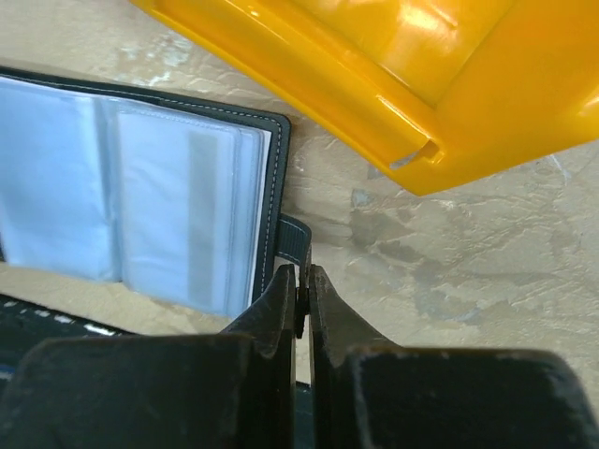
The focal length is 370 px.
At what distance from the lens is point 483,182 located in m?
0.15

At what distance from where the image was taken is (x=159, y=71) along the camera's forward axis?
15.1 centimetres

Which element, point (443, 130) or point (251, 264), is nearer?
point (443, 130)

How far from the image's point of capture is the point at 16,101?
15.5cm

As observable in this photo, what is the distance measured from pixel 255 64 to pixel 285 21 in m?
0.02

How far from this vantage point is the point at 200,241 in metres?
0.17

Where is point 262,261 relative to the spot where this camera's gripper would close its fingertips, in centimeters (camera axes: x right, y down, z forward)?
(-1.9, -0.4, 2.0)

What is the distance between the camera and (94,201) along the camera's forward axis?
17.0 cm

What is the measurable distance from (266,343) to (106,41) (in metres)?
0.15

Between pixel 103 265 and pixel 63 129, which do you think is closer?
pixel 63 129

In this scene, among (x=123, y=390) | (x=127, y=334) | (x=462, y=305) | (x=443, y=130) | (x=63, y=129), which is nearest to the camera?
(x=123, y=390)

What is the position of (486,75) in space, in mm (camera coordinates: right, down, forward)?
(54, -46, 109)

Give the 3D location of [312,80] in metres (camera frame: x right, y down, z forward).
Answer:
(0.002, -0.043, 0.106)

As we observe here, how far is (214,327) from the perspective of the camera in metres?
0.21

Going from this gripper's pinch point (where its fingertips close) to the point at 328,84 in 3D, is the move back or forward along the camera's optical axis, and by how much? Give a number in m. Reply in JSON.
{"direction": "back", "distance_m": 0.045}

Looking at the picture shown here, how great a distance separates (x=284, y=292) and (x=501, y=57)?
9.4 centimetres

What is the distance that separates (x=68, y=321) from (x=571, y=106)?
0.855 ft

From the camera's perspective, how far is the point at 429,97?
138mm

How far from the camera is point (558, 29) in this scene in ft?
0.28

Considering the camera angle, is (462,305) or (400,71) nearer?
(400,71)

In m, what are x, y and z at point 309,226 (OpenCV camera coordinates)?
(0.001, -0.002, 0.173)

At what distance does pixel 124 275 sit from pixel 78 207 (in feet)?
0.13

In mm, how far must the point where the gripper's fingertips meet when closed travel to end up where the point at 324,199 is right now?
37

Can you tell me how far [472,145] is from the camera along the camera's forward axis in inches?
3.74

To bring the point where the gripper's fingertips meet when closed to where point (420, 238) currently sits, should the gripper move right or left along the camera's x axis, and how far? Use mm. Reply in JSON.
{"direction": "right", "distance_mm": 53}

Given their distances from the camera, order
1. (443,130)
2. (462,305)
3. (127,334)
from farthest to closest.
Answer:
(127,334)
(462,305)
(443,130)
